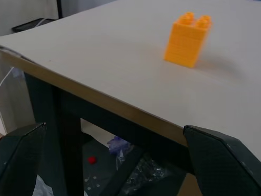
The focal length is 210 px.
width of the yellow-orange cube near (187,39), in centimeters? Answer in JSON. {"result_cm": 3.4}
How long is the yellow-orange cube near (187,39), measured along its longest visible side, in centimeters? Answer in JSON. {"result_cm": 5.2}
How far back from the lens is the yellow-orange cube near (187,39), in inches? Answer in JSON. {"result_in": 8.2}
